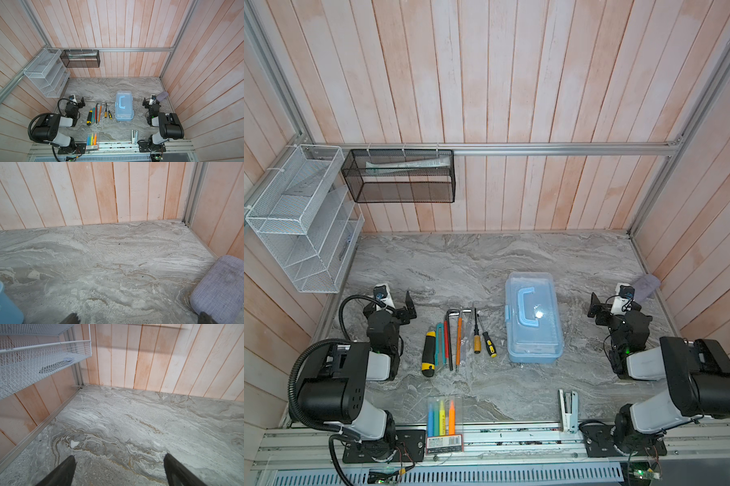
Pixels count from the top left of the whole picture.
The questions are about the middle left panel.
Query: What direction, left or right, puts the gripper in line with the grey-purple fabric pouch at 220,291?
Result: right
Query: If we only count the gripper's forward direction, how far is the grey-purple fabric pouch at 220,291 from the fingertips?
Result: around 3.1 in
